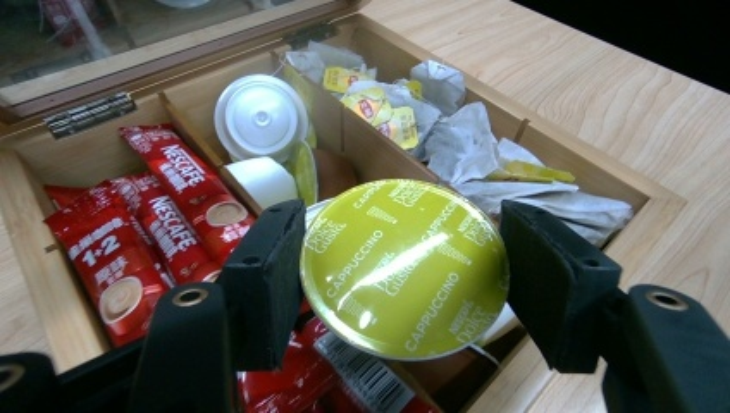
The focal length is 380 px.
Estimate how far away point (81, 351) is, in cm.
11.6
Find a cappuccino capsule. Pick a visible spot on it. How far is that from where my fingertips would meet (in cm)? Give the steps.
Where the fingertips would meet: at (397, 231), depth ≈ 11.4 cm
Cappuccino capsule: at (407, 276), depth ≈ 8.0 cm
Ahead = object depth - fingertip depth = 8.0 - 11.4 = -3.4 cm
Right of the fingertips ≈ -0.1 cm
Down from the fingertips ≈ 0.7 cm
Straight-line distance = √(ahead² + right² + down²) = √((-3.4)² + (-0.1)² + 0.7²) = 3.5 cm
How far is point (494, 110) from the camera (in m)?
0.21
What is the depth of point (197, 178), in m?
0.16
